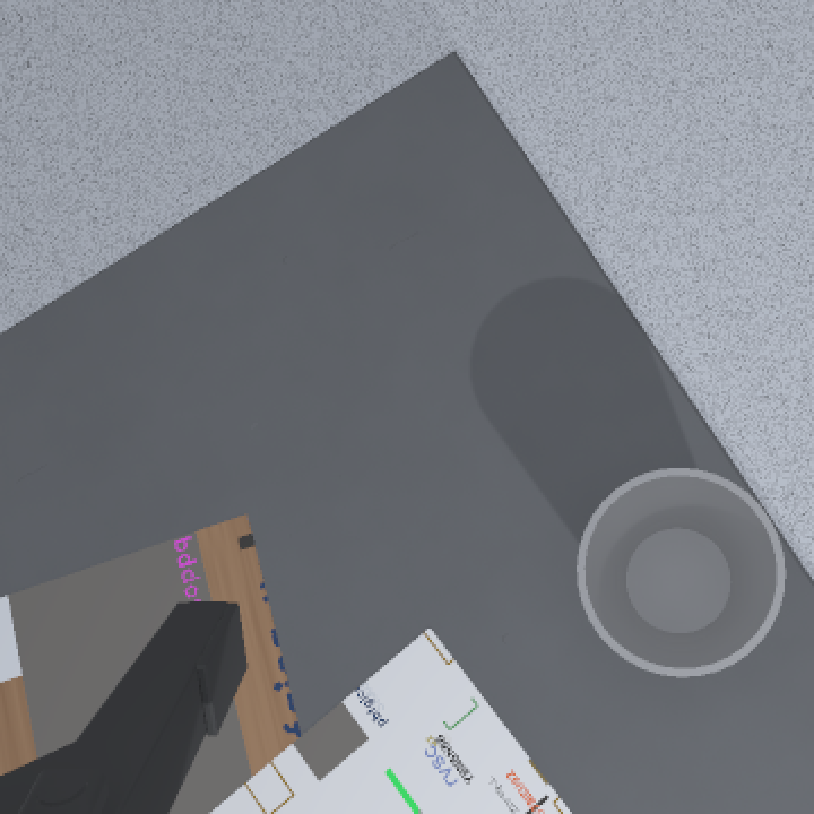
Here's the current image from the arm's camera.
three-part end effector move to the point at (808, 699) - right by 11.8cm; down by 20.2cm; forward by 24.6cm
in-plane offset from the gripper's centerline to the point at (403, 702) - left by 6.4cm; down by 21.6cm
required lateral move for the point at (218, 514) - left
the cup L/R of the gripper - right
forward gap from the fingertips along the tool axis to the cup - 27.9cm
